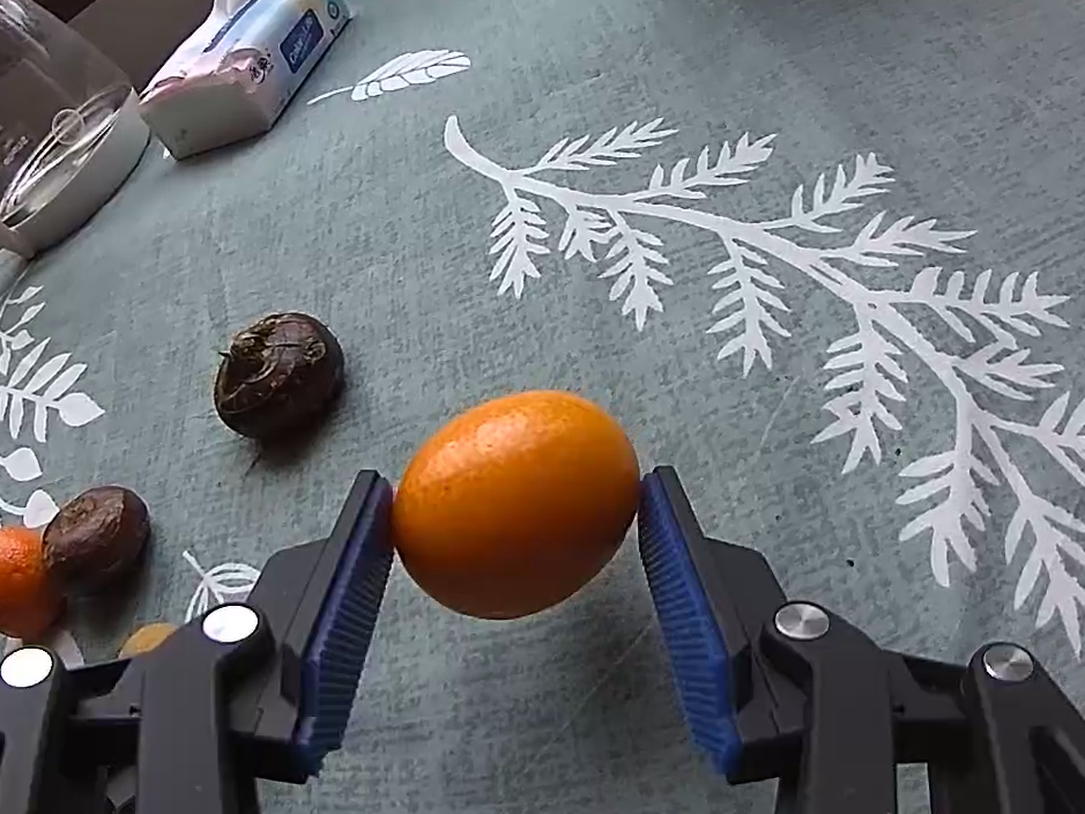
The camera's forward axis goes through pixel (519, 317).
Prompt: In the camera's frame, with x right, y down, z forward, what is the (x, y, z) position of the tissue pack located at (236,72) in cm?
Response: (-15.3, -12.7, 35.5)

